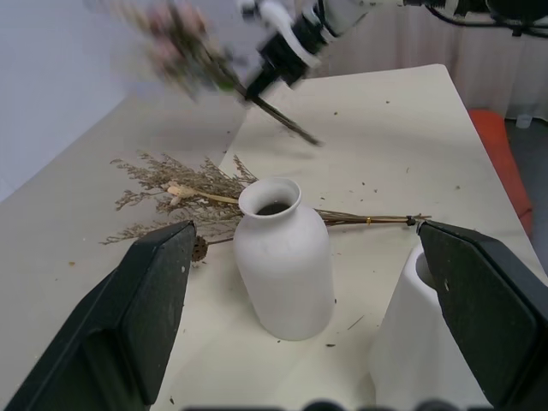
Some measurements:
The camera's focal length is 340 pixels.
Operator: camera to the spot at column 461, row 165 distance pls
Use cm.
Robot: I'd estimate 43.2 cm.
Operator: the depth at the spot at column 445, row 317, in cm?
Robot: Its depth is about 9.1 cm.
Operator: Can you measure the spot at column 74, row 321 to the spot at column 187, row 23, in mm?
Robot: approx 375 mm
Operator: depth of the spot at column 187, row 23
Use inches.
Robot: Depth: 14.1 in.
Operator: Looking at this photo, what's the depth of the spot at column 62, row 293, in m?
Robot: 0.383 m.
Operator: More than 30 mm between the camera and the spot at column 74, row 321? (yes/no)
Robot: yes
